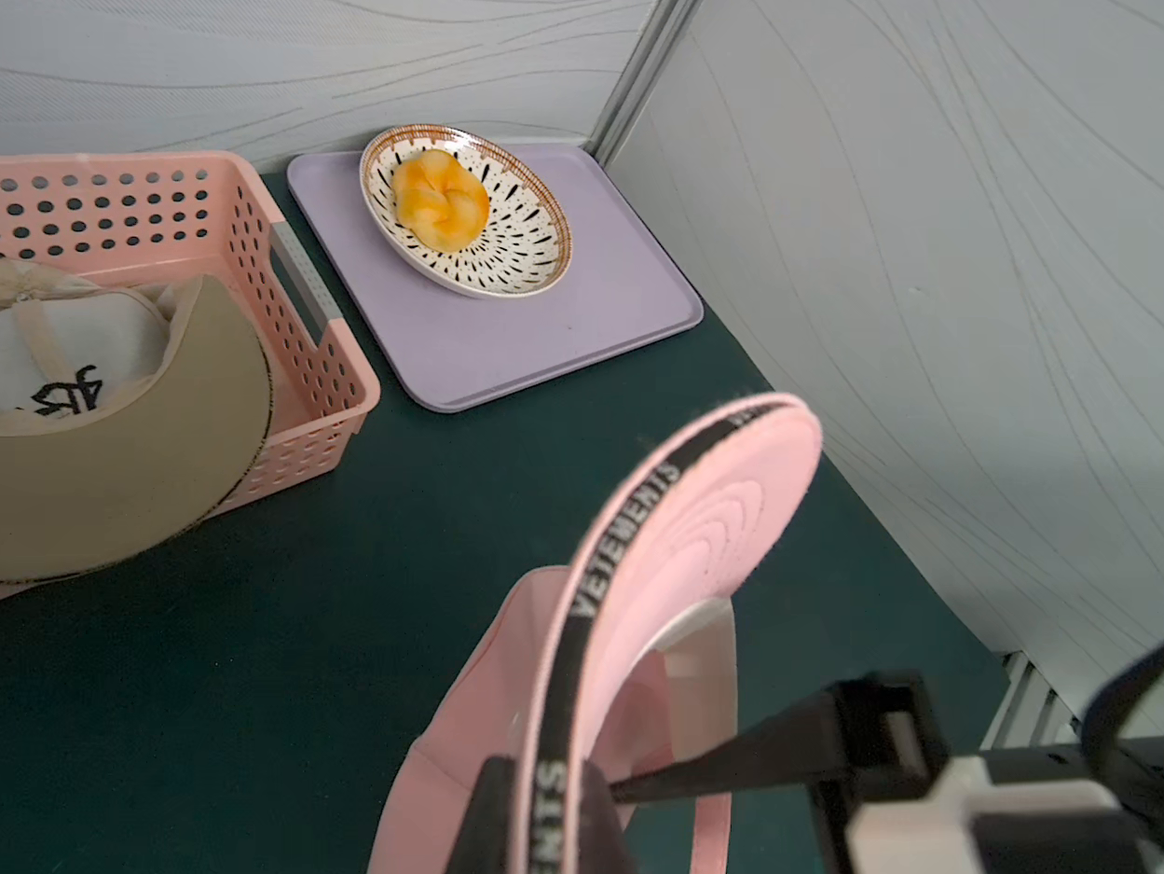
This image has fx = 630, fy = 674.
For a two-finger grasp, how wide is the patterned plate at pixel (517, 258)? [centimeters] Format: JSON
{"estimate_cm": 20.3}

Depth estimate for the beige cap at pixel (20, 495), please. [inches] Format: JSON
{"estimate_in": 10.4}

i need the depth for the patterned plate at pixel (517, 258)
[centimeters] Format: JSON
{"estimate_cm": 60.4}

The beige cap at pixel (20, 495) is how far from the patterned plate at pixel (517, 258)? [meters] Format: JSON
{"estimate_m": 0.433}

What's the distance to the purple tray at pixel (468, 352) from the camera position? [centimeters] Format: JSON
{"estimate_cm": 52.9}

